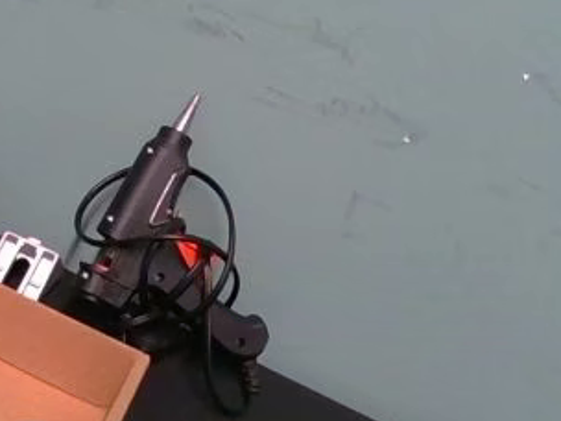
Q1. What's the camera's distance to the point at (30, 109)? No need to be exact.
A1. Somewhere near 42 cm.

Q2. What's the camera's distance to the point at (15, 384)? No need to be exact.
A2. Somewhere near 33 cm.

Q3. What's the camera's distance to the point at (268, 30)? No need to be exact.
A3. Somewhere near 38 cm.

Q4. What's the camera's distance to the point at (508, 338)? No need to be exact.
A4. Somewhere near 42 cm.

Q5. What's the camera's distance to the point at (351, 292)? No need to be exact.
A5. Somewhere near 42 cm.

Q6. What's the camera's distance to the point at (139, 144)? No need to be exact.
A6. Somewhere near 41 cm.

